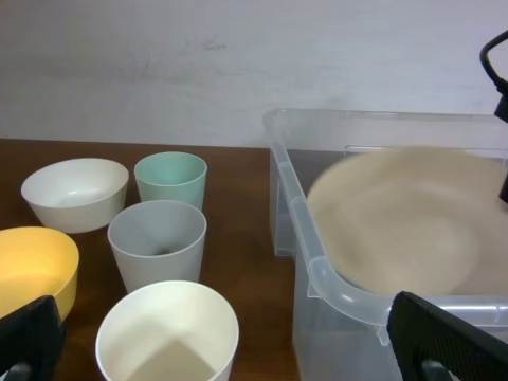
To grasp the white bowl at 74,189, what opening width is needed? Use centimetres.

Just about 11.3 centimetres.

